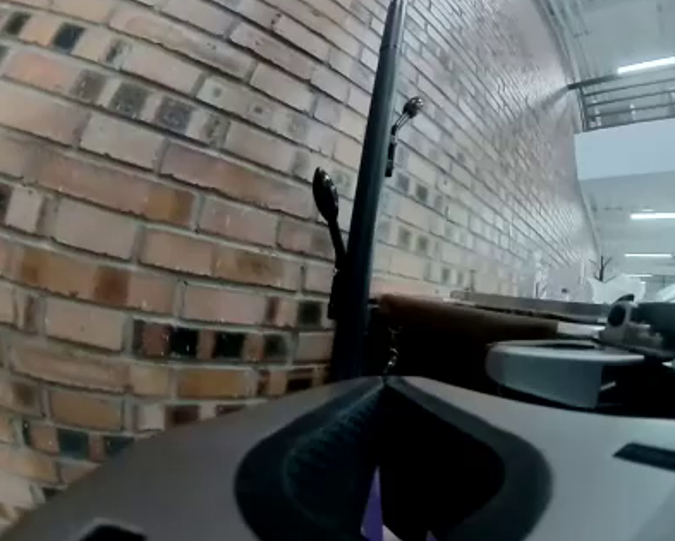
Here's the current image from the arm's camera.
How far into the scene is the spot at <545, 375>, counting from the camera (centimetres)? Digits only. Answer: 11.7
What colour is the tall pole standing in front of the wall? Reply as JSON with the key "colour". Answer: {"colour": "black"}
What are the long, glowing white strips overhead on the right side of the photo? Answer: Ceiling lights
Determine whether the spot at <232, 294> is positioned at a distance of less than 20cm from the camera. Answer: no
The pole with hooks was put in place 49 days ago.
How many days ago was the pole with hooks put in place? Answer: 49 days
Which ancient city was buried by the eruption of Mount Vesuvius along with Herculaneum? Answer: Pompeii
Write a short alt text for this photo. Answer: A dark pole with hooks stands against a patterned brick wall in a bright indoor space.
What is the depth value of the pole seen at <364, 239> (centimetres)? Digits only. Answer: 21.4
